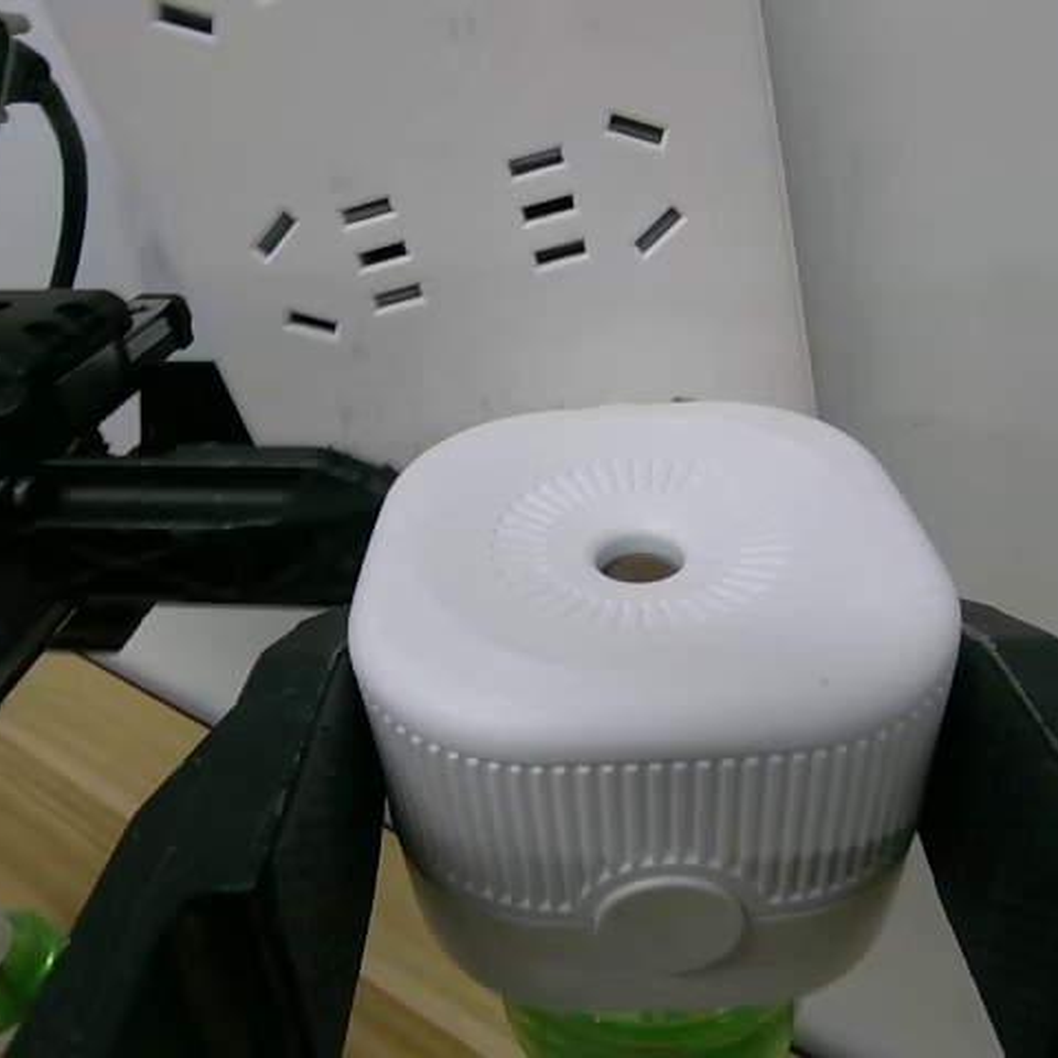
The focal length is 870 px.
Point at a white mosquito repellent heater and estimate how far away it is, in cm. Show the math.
Location: (653, 594)
Edges: (373, 730), (937, 730)
Apparent size = 937 - 373 = 564 px
True size ~ 4.9 cm
Distance = focal length * true size / apparent size = 870 * 4.9 / 564 = 7.6 cm
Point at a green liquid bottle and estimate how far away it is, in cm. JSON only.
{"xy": [642, 1028], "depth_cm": 8.7}
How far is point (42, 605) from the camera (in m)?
0.122
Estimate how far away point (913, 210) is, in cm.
15.3
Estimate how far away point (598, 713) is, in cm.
6.6
